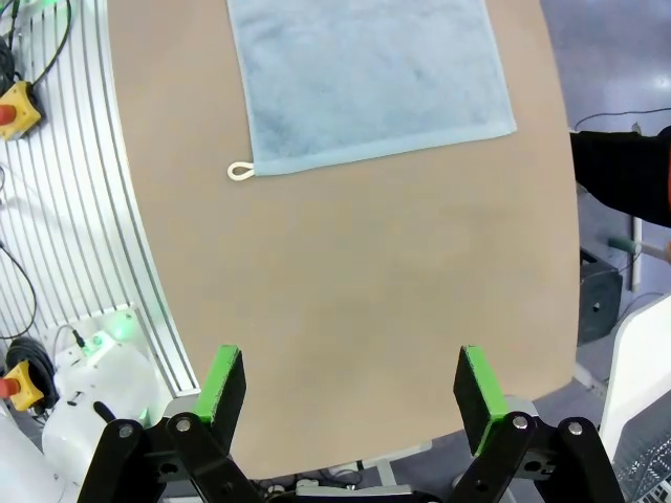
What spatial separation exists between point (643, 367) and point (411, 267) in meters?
0.638

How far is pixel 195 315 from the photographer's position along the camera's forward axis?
461mm

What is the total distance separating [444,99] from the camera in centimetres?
43.2

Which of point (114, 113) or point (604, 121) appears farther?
point (604, 121)

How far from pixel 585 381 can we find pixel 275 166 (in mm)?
971

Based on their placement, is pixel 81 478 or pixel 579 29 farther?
pixel 579 29

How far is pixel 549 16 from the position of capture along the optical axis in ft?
4.072

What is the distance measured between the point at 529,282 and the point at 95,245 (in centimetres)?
69.8

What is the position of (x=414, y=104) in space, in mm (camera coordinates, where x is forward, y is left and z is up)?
(430, -94, 192)

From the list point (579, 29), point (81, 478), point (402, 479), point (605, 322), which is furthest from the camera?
point (402, 479)

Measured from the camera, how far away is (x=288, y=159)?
16.92 inches

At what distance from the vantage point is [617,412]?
640 millimetres

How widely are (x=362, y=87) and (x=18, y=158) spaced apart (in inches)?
24.33

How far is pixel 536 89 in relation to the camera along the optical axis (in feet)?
1.456

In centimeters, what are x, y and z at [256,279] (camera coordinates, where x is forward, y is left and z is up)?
(46.0, 10.0, -2.2)

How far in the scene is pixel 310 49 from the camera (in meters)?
0.400

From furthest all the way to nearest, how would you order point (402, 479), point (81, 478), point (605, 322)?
point (402, 479) > point (605, 322) > point (81, 478)

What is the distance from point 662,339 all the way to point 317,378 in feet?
2.495

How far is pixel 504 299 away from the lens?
0.512m

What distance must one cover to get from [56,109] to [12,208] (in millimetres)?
205

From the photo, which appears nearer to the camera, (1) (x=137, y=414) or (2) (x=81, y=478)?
(2) (x=81, y=478)

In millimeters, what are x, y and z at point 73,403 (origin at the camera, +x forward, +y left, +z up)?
(409, 366, -198)

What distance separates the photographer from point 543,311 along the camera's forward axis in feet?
1.734
